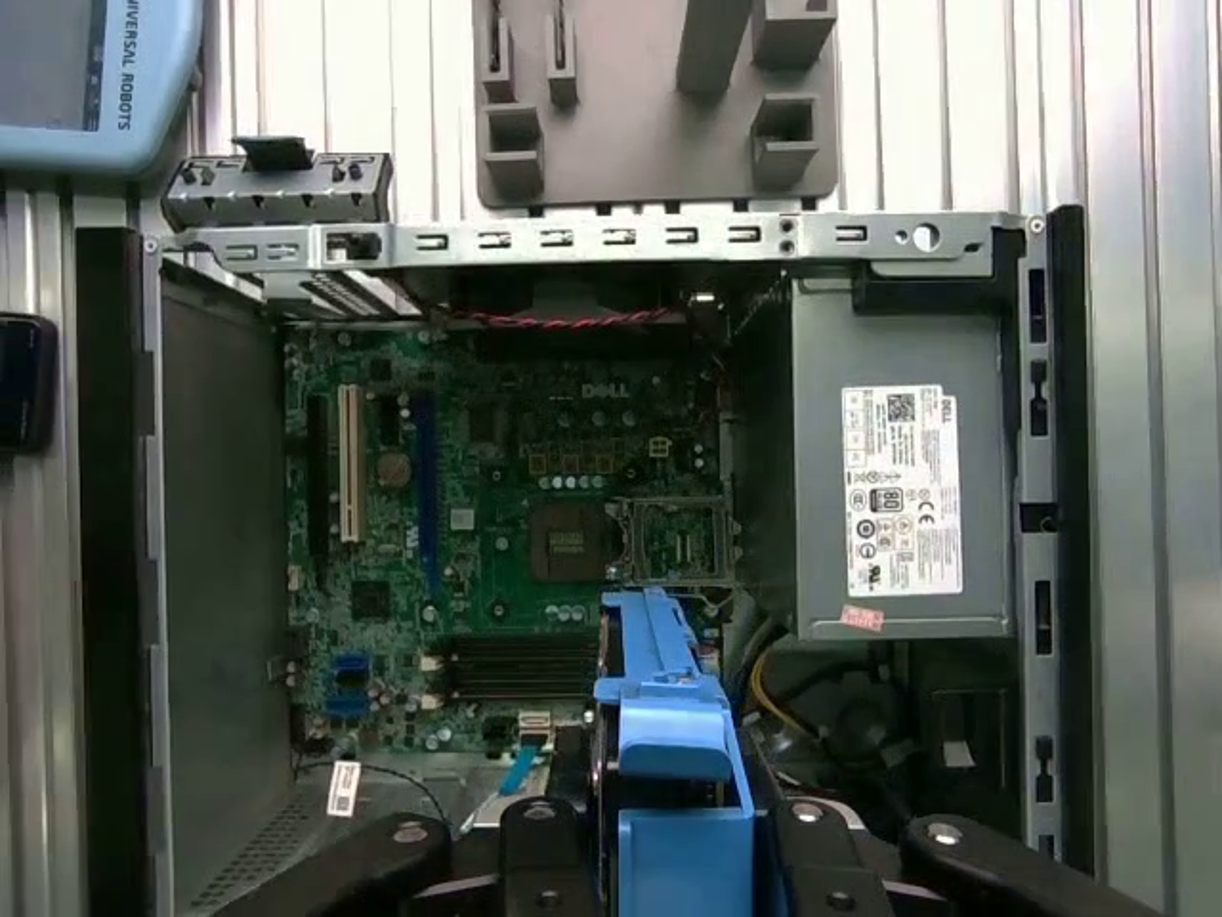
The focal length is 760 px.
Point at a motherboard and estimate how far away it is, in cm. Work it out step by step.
Location: (478, 491)
Endpoints: (291, 540), (734, 540)
Apparent span = 734 - 291 = 443 px
Real span ~ 24.6 cm
Distance = focal length * real span / apparent span = 760 * 24.6 / 443 = 42.2 cm
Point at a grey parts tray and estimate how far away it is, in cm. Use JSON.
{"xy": [608, 100], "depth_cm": 43.4}
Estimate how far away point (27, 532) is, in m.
0.443
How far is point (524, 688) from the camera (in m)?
0.418
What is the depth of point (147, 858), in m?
0.270
